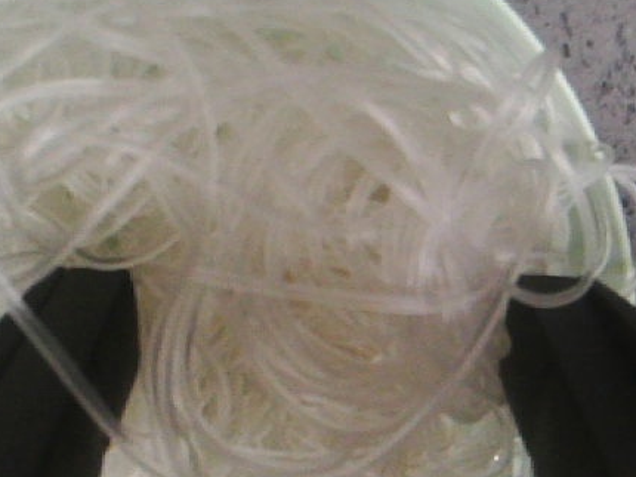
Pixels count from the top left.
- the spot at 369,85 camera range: 0.120 m.
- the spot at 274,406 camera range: 0.116 m.
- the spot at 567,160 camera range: 0.143 m.
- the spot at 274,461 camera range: 0.117 m.
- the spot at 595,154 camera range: 0.150 m.
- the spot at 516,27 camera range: 0.140 m.
